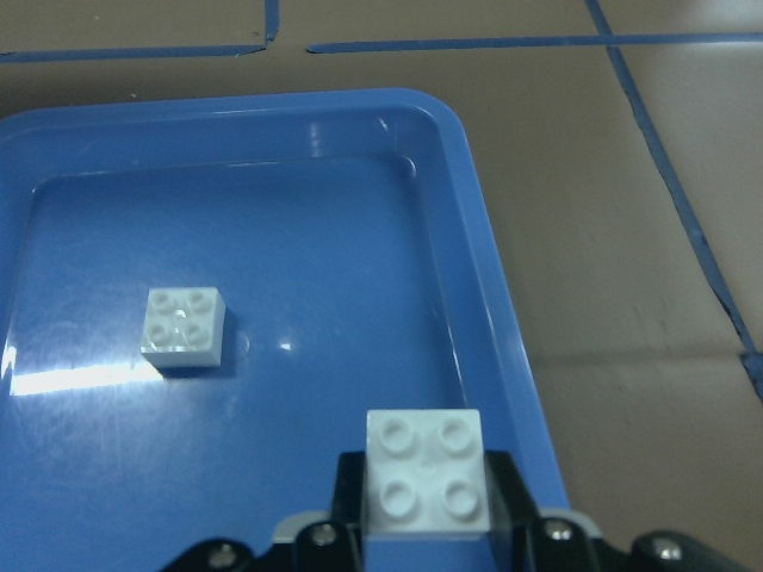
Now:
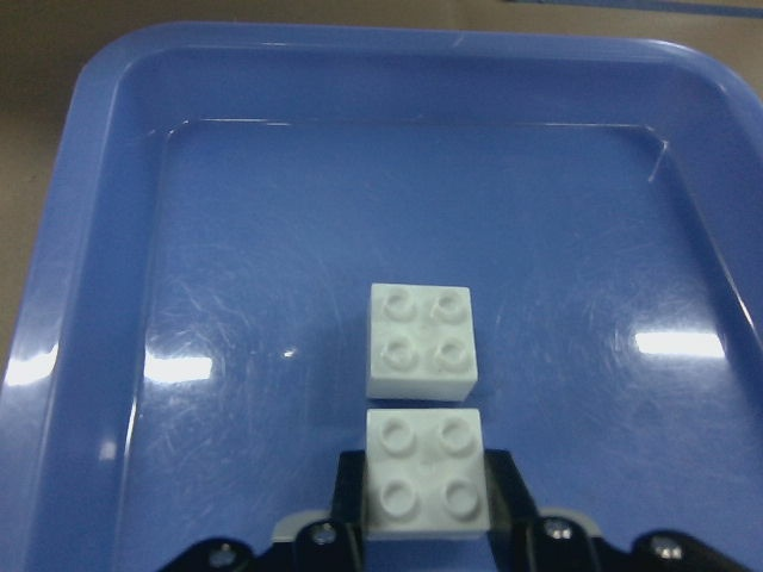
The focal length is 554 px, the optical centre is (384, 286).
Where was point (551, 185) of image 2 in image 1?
[318, 203]
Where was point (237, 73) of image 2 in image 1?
[76, 142]
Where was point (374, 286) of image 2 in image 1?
[153, 291]
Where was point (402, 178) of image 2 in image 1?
[204, 207]
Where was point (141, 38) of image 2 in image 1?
[3, 126]
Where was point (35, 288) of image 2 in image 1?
out of view
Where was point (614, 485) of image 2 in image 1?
[319, 414]
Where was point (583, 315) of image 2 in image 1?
[322, 299]
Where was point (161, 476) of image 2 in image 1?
[14, 424]
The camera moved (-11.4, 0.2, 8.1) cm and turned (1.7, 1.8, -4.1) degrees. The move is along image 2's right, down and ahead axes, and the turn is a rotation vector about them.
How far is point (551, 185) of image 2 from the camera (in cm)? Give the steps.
Same point in image 1: (318, 203)
Lens distortion: small
Without the rotation = (318, 203) rotated by (-1.7, -1.8, 4.1) degrees = (306, 214)
Disparity in x = 306 - 551 = -245 px
Pixels from centre = 306 - 384 = -78 px
Depth = (focal length * move right - pixels from centre * move ahead) / disparity = (554 * (-11.4) - (-78) * 8.1) / (-245) = (-6315.6 - (-631.8)) / (-245) = -5683.8 / (-245) = 23.2 cm
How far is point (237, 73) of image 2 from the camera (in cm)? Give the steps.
Same point in image 1: (76, 142)
Lens distortion: small
Without the rotation = (76, 142) rotated by (-1.7, -1.8, 4.1) degrees = (66, 135)
Disparity in x = 66 - 237 = -171 px
Pixels from centre = 66 - 384 = -318 px
Depth = (focal length * move right - pixels from centre * move ahead) / disparity = (554 * (-11.4) - (-318) * 8.1) / (-171) = (-6315.6 - (-2575.8)) / (-171) = -3739.8 / (-171) = 21.9 cm
